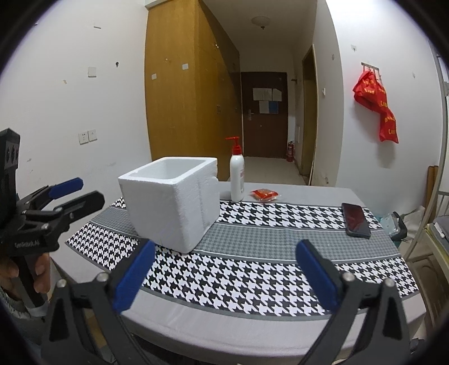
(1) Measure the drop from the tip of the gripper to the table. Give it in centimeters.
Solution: The drop is 17.6 centimeters.
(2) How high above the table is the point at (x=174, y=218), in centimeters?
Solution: Its height is 9.5 centimeters.
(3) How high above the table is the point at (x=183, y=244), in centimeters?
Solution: Its height is 3.1 centimeters.
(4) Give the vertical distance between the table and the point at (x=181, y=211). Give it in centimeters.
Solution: Its height is 10.8 centimeters.
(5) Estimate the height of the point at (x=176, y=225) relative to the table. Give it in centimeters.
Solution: Its height is 7.9 centimeters.
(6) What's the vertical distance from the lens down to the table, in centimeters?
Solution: The camera is at 26.4 centimeters.
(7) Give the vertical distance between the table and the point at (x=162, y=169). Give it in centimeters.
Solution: It's 13.6 centimeters up.
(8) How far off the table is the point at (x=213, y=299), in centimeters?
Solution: It's 0.0 centimeters up.
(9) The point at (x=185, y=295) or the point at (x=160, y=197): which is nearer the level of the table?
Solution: The point at (x=185, y=295) is lower.
